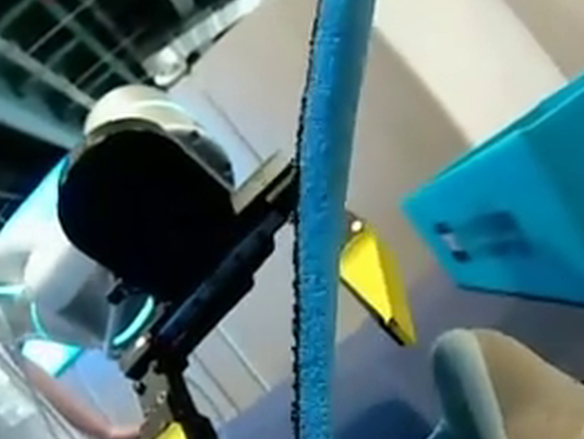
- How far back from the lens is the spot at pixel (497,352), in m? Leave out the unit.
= 0.100
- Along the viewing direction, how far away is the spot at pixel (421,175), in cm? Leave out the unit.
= 167.6
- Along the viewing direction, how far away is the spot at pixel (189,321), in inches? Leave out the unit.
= 8.8
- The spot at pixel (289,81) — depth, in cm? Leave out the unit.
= 181.1
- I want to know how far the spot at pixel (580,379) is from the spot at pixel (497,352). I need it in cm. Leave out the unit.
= 19.2
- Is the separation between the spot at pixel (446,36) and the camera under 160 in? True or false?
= True
